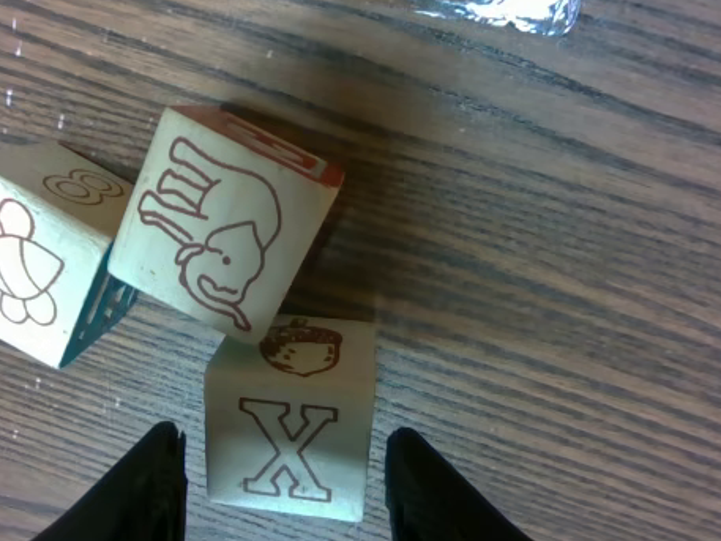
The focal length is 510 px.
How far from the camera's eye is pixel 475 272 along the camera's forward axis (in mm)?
113

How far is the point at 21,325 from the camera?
86 millimetres

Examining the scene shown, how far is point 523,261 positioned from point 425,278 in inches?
0.80

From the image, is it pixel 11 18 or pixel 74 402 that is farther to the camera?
pixel 74 402

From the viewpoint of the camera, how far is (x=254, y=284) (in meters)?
0.08

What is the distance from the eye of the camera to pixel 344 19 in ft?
0.32

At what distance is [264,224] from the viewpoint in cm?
8.0

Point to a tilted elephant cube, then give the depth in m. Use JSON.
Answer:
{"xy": [224, 220], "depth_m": 0.079}

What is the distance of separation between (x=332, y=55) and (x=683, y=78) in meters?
0.07

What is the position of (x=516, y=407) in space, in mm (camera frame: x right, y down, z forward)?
(35, 31, 122)

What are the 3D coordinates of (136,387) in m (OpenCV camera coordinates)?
(-0.057, 0.030, 0.124)

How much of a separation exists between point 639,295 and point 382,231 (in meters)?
0.06

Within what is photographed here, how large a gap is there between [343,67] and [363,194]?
0.03 meters

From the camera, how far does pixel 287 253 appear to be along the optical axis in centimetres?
8.1

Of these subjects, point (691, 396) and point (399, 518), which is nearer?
point (399, 518)

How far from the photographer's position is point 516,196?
0.353 feet

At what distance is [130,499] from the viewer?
0.06 m

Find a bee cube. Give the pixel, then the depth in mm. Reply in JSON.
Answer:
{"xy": [11, 265], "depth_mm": 82}
